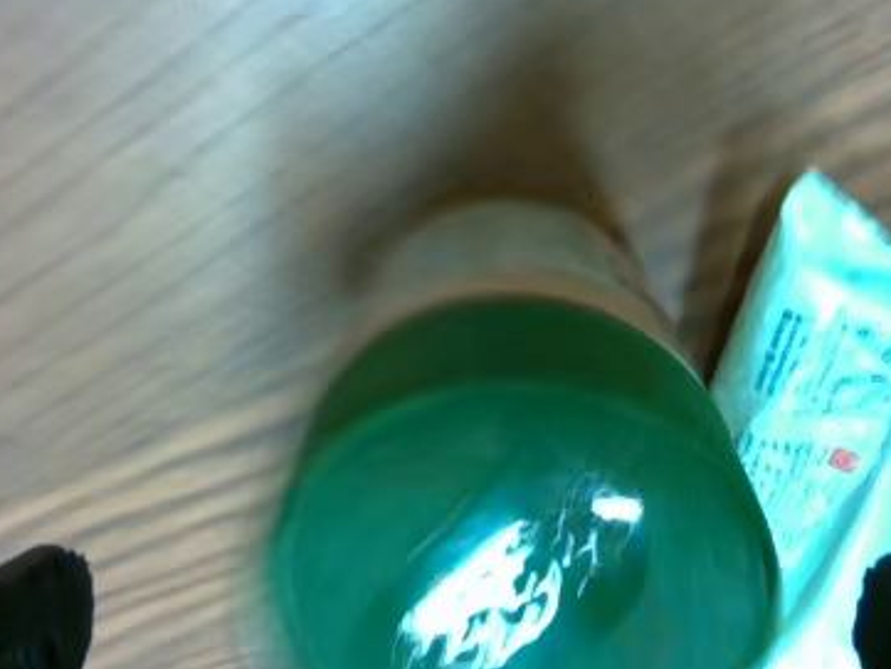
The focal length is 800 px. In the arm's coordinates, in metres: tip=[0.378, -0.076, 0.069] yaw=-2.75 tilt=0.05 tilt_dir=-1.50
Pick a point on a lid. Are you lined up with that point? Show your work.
Lid: at (526, 564)
Going straight down, the gripper lands at: (477, 591)
Offset right in the image ≈ 0.005 m
Offset up in the image ≈ 0.009 m
Image right, in the arm's axes = (cos(yaw), sin(yaw)) = (cos(-2.75), sin(-2.75)) = (-0.924, -0.382)
Image up, in the arm's axes = (-sin(yaw), cos(yaw)) = (0.382, -0.924)
Move = offset right × image right + offset up × image up = 0.005 × (-0.924, -0.382) + 0.009 × (0.382, -0.924) = (-0.001, -0.010) m
New position = tip + move = (0.378, -0.076) + (-0.001, -0.010) = (0.377, -0.086) m
Length of the move = √((-0.001)² + (-0.010)²) = 0.010 m
Lined up (within 0.02 m)? 0.010 < 0.02, so yes
